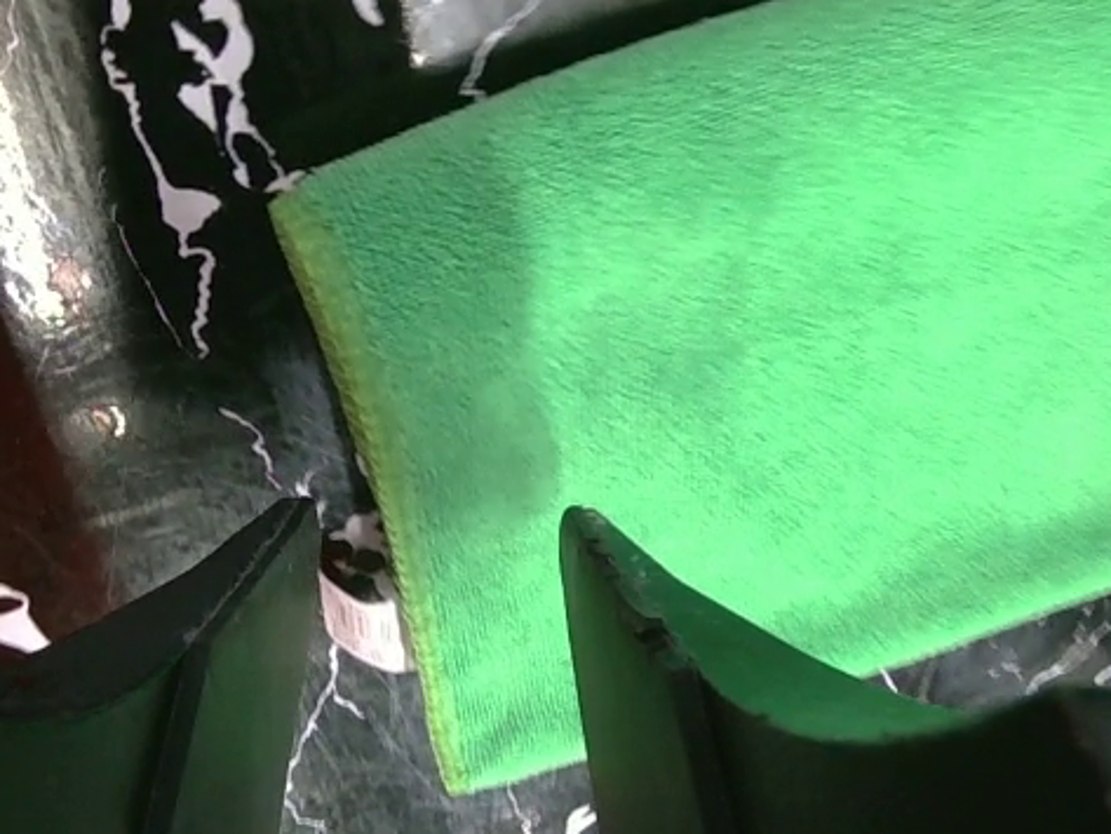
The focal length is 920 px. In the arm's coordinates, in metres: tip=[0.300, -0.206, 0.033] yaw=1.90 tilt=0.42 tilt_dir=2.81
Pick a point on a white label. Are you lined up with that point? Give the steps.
White label: at (365, 628)
Going straight down, the gripper lands at: (436, 528)
Error right in the image: about -0.009 m
Error up in the image: about -0.036 m
Image right, in the arm's axes = (cos(yaw), sin(yaw)) = (cos(1.90), sin(1.90)) = (-0.323, 0.946)
Image up, in the arm's axes = (-sin(yaw), cos(yaw)) = (-0.946, -0.323)
Move = error right * image right + error up * image up = -0.009 * (-0.323, 0.946) + (-0.036) * (-0.946, -0.323) = (0.037, 0.003) m
Goal = tip + move = (0.300, -0.206) + (0.037, 0.003) = (0.337, -0.203) m
Distance to move = sqrt(0.037^2 + 0.003^2) = 0.037 m
Lined up (within 0.02 m)? 0.037 >= 0.02, so no
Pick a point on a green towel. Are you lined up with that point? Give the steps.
Green towel: at (809, 287)
Going straight down, the gripper lands at: (436, 528)
Error right in the image: about 0.062 m
Error up in the image: about 0.036 m
Image right, in the arm's axes = (cos(yaw), sin(yaw)) = (cos(1.90), sin(1.90)) = (-0.323, 0.946)
Image up, in the arm's axes = (-sin(yaw), cos(yaw)) = (-0.946, -0.323)
Move = error right * image right + error up * image up = 0.062 * (-0.323, 0.946) + 0.036 * (-0.946, -0.323) = (-0.054, 0.047) m
Goal = tip + move = (0.300, -0.206) + (-0.054, 0.047) = (0.246, -0.159) m
Distance to move = sqrt((-0.054)^2 + 0.047^2) = 0.072 m
Lined up (within 0.02 m)? 0.072 >= 0.02, so no
